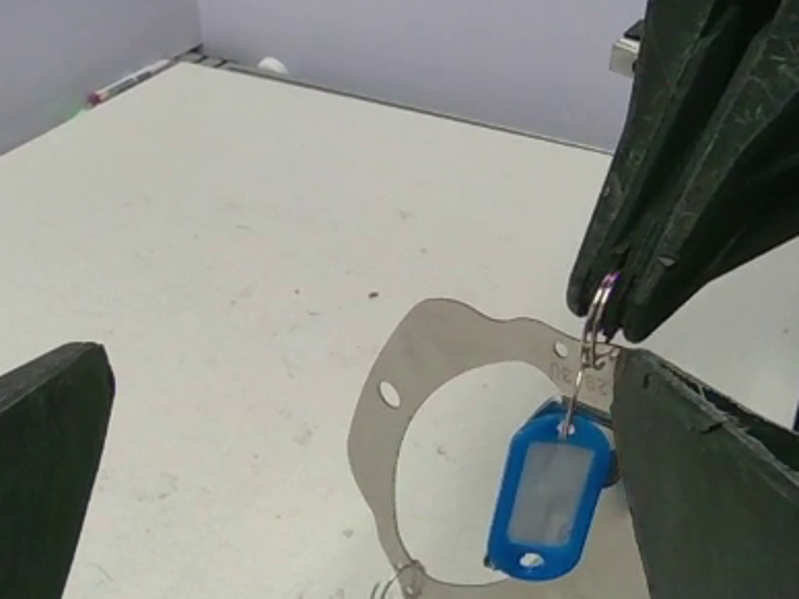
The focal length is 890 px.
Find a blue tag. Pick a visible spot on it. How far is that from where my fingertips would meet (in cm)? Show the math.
Where the fingertips would meet: pixel (357, 363), depth ≈ 14.9 cm
Blue tag: pixel (559, 466), depth ≈ 18.7 cm
Ahead = object depth - fingertip depth = 18.7 - 14.9 = 3.8 cm
Right of the fingertips ≈ 4.1 cm
Down from the fingertips ≈ 2.6 cm
Straight-line distance = √(ahead² + right² + down²) = √(3.8² + 4.1² + 2.6²) = 6.2 cm
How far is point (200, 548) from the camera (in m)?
0.46
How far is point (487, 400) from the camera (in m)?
0.55
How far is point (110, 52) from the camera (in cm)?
98.1
